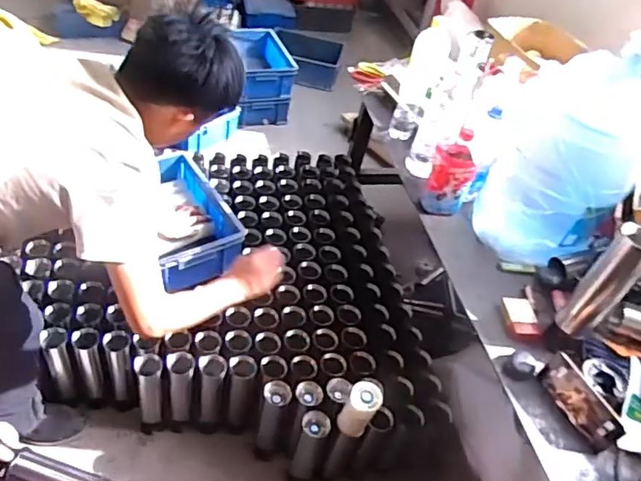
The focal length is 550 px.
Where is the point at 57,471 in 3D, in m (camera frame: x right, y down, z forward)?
(-0.454, 0.398, 0.923)

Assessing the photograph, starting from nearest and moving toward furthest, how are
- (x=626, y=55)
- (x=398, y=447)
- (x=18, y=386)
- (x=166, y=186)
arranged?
(x=626, y=55)
(x=18, y=386)
(x=398, y=447)
(x=166, y=186)

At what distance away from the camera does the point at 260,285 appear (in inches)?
48.08

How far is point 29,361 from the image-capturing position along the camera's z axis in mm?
1285

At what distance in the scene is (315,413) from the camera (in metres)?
1.324

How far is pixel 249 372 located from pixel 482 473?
605mm

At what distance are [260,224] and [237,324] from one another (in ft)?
1.280

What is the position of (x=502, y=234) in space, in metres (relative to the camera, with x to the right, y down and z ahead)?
(0.425, -0.013, 1.350)

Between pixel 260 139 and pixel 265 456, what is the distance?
5.033 feet

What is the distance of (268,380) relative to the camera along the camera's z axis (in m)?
1.386

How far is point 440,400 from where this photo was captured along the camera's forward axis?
1431 millimetres

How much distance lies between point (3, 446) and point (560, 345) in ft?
3.364

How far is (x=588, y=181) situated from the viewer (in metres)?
1.196

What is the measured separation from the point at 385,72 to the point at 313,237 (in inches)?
22.45

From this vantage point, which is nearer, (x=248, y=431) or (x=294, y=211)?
(x=248, y=431)

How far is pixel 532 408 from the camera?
103.4 cm

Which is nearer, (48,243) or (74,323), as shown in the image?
(74,323)

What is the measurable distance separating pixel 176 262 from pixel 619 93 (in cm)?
104.7

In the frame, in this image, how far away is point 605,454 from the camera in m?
0.996

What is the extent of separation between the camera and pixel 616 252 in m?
1.007

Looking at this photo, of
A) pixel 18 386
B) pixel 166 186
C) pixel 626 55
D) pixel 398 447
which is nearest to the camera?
pixel 626 55

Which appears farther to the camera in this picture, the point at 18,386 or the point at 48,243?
the point at 48,243

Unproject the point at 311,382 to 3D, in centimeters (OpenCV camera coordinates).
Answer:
(-2.4, 35.1, 137.5)
